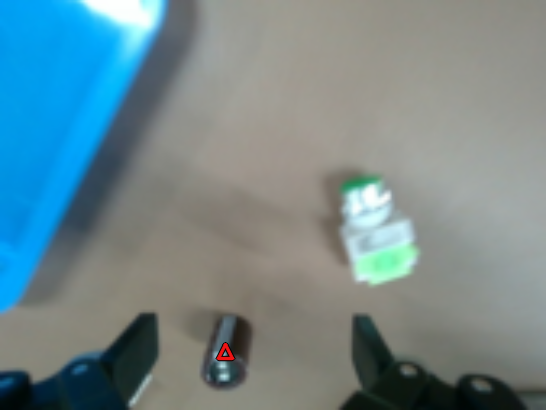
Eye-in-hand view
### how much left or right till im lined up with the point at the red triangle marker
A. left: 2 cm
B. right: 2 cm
A.

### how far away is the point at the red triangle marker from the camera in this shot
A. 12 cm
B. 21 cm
B.

